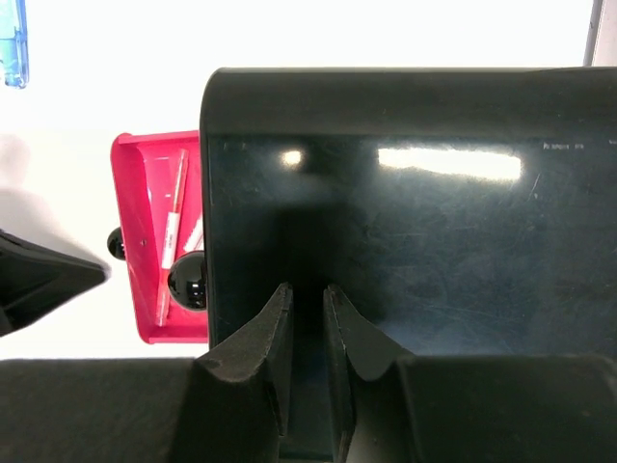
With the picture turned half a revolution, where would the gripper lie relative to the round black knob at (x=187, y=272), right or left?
left
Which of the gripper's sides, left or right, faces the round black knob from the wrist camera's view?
left
